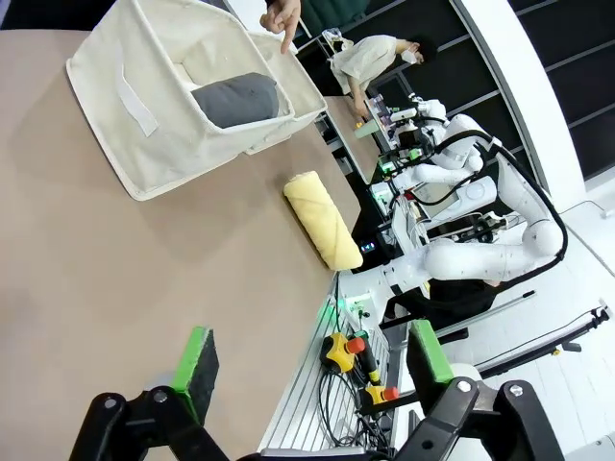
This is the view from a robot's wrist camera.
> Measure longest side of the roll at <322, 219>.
221 millimetres.
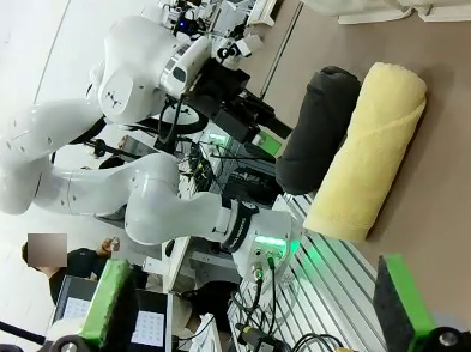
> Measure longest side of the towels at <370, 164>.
214 millimetres.
